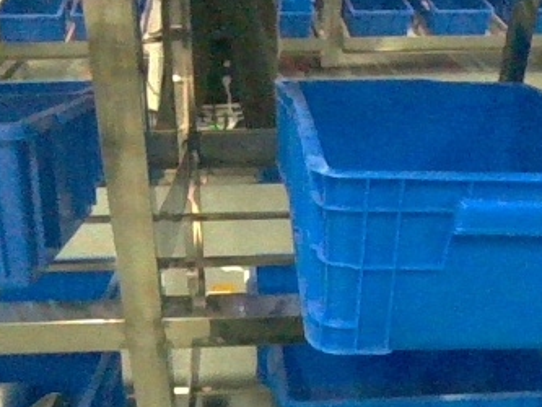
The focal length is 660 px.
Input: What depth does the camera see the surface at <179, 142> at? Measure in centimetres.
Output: 131.0
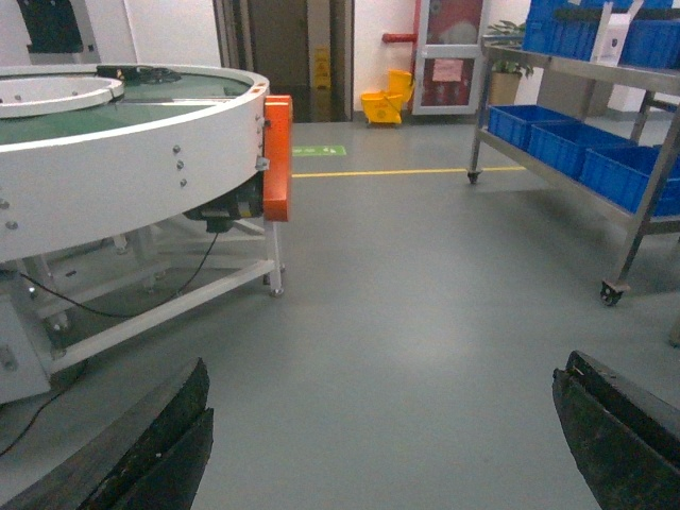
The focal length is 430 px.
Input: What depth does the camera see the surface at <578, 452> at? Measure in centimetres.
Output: 11.3
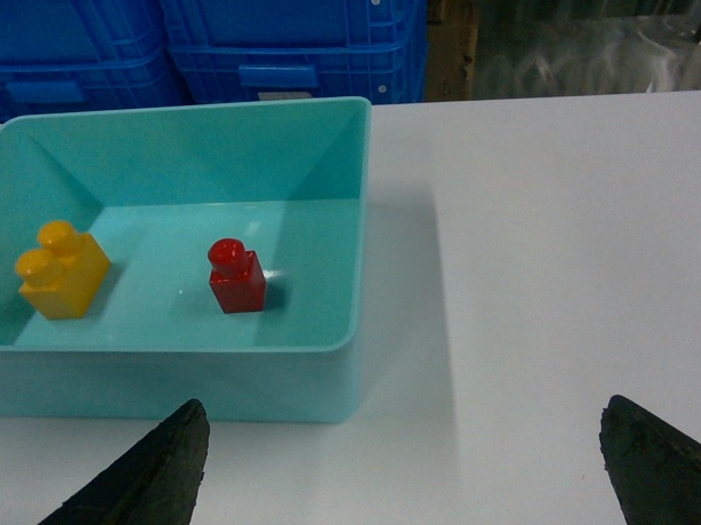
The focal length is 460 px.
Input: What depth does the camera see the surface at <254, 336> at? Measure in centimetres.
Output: 33.4
